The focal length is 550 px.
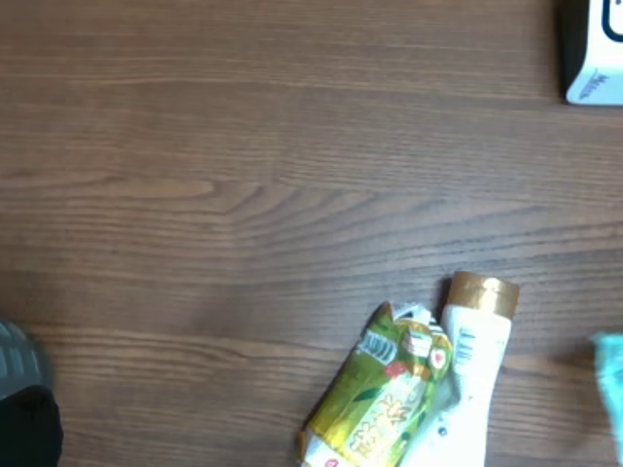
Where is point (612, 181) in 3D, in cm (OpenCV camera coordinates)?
(24.7, -4.3, 43.4)

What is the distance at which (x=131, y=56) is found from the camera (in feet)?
1.540

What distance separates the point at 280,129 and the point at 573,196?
246 mm

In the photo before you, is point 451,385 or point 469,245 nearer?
point 451,385

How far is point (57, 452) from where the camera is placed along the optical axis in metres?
0.099

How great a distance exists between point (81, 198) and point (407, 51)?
0.977 feet

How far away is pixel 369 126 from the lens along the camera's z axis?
450 mm

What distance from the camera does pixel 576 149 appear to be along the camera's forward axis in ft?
1.444

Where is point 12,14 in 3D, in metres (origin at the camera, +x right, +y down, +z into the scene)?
(-0.261, -0.192, 0.481)

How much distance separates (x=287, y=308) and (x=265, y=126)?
151 millimetres

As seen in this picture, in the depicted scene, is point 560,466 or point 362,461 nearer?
point 362,461

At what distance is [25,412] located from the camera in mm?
87

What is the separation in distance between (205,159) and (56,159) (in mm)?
122

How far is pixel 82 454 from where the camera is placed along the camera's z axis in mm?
406

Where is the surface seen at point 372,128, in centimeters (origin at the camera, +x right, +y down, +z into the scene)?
(5.1, -8.8, 44.9)

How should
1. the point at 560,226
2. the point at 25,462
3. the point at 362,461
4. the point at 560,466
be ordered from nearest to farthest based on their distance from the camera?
the point at 25,462 < the point at 362,461 < the point at 560,466 < the point at 560,226

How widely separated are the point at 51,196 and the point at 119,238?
0.222 ft

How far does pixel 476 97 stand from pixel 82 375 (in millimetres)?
384

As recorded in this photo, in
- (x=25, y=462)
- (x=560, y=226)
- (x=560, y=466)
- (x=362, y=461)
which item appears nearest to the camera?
(x=25, y=462)

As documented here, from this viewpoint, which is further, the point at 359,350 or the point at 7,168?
the point at 7,168

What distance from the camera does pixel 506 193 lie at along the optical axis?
435 millimetres

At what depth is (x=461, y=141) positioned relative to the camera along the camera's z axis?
44.5 cm

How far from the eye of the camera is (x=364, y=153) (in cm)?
44.5
